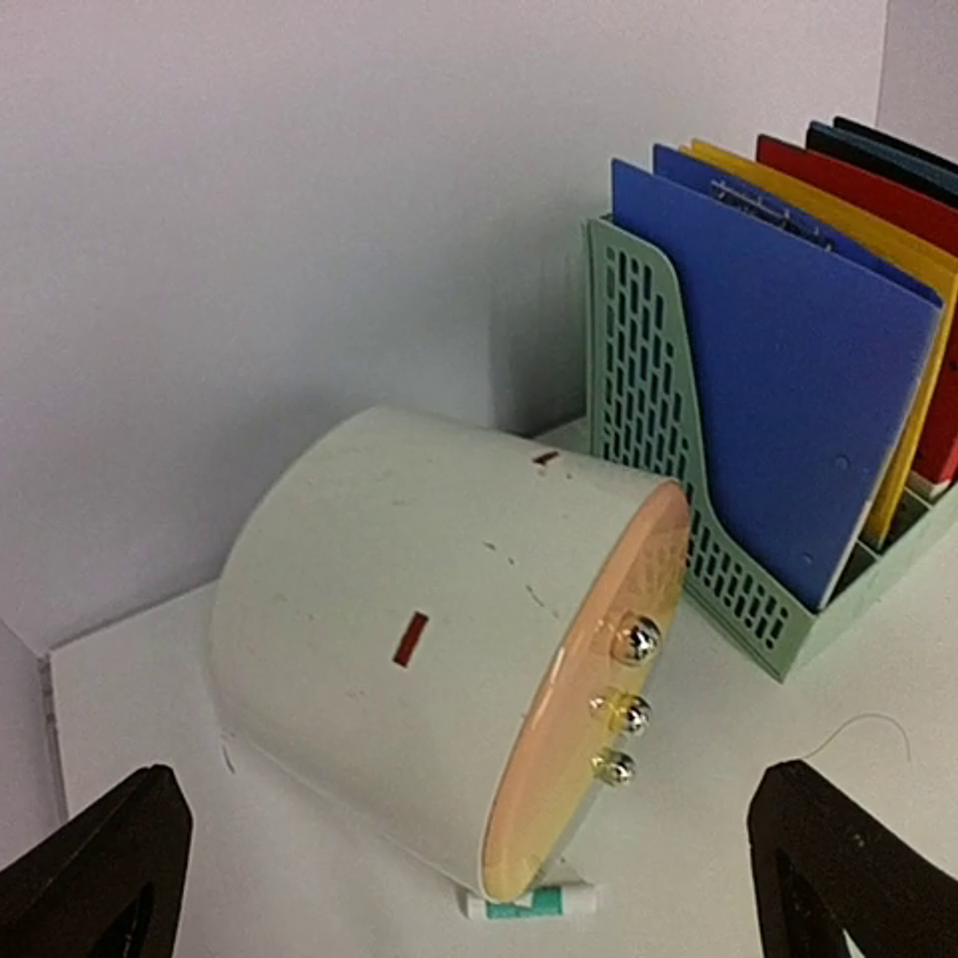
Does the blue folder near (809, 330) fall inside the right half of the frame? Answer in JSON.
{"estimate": "yes"}
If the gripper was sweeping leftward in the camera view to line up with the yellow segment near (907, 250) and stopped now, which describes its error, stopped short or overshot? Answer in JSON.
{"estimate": "overshot"}
